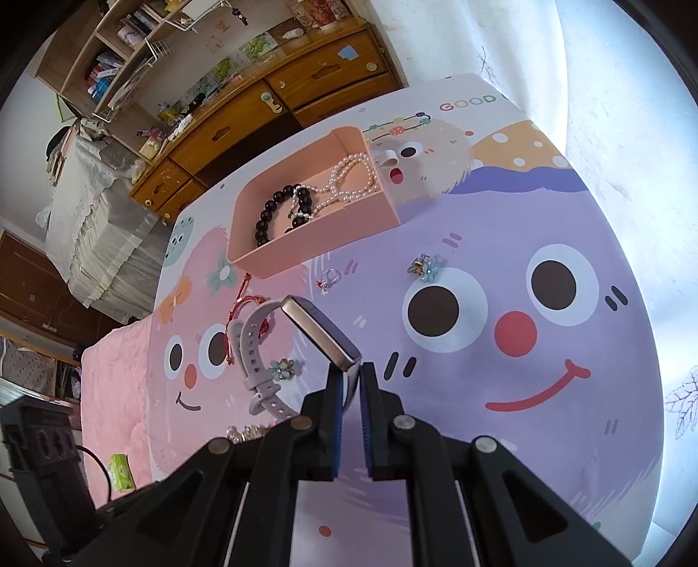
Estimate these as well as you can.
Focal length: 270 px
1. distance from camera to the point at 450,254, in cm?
20.7 cm.
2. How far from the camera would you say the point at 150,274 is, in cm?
125.9 cm.
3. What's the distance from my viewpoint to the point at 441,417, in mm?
169 mm.
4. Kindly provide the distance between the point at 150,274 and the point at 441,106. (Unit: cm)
163.9 cm.
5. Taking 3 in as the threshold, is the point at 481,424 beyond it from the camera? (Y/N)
Y.
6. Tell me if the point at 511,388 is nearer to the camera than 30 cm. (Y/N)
Y.
